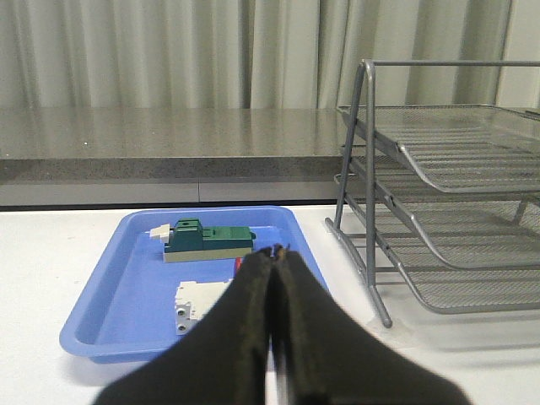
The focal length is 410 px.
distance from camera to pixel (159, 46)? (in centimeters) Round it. 120
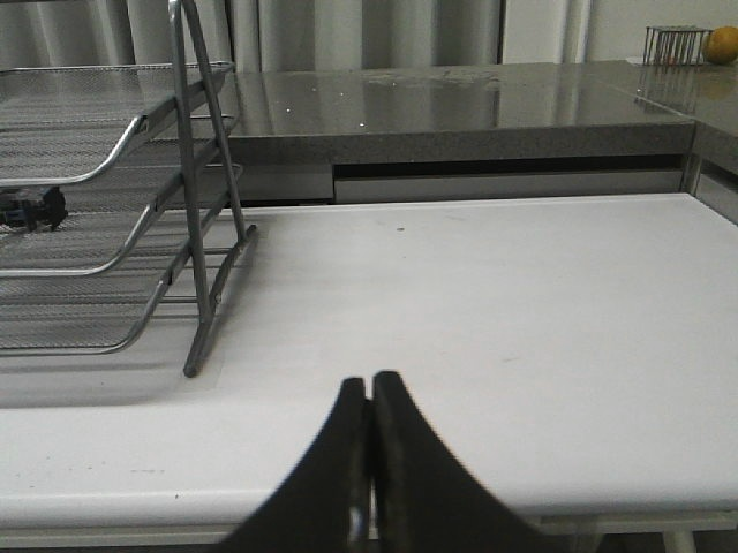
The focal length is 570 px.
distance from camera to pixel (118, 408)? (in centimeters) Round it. 41
